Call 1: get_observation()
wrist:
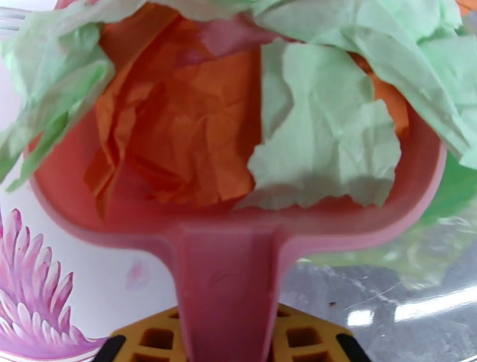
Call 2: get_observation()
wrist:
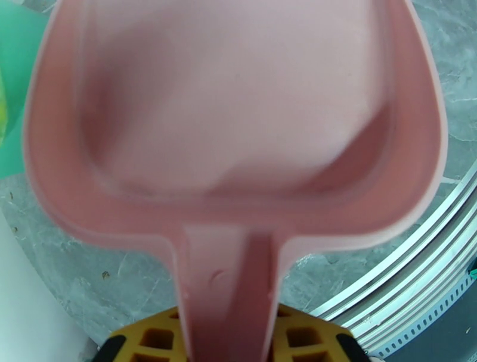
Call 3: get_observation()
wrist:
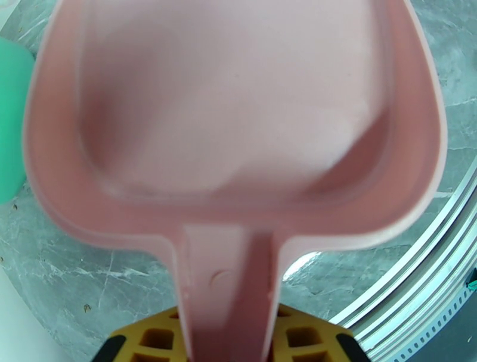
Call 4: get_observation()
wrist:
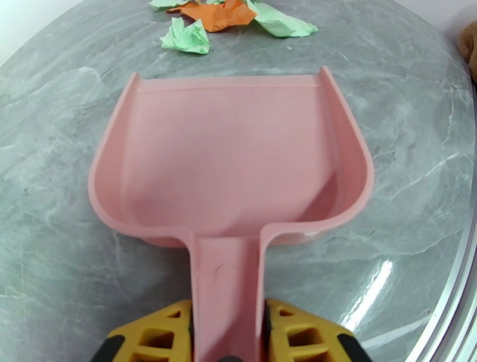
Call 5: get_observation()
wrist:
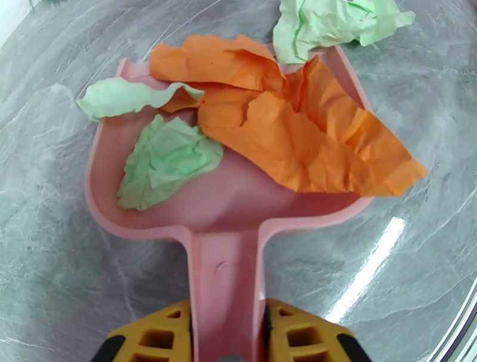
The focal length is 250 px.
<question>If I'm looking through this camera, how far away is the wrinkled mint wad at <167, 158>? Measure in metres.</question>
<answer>0.12</answer>
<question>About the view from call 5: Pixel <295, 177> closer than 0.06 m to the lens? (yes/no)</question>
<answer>No</answer>
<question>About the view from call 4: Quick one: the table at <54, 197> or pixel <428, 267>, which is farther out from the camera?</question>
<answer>table at <54, 197></answer>
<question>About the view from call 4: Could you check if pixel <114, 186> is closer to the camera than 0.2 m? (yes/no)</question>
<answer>Yes</answer>
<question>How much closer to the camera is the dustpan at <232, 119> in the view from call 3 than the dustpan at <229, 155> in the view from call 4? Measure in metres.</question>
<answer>0.06</answer>
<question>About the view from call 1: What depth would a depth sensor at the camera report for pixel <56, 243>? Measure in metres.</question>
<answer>0.27</answer>
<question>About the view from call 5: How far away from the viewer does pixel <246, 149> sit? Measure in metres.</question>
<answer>0.11</answer>
